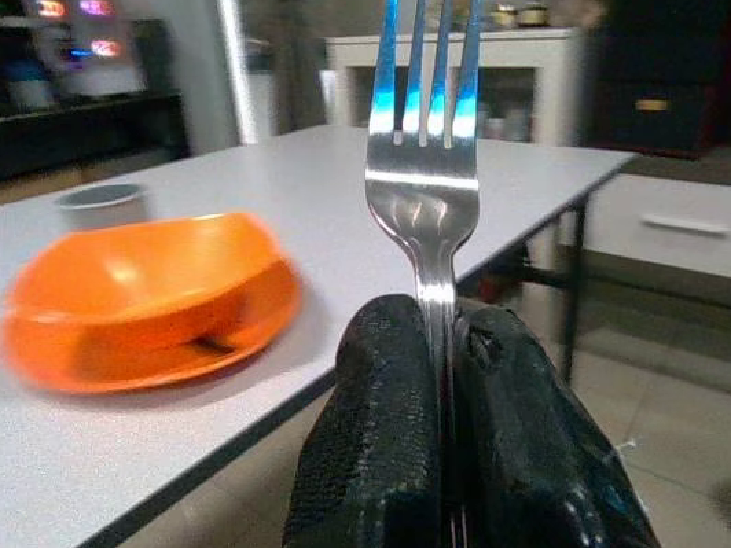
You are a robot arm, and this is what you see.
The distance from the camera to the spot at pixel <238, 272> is 466mm.
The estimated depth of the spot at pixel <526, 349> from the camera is 75mm.
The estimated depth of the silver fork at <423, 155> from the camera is 123mm.
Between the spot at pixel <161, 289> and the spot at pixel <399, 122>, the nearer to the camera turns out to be the spot at pixel <399, 122>.
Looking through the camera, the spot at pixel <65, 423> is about 357mm away.
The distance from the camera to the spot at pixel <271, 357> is 405mm.
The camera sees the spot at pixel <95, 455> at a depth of 328mm.
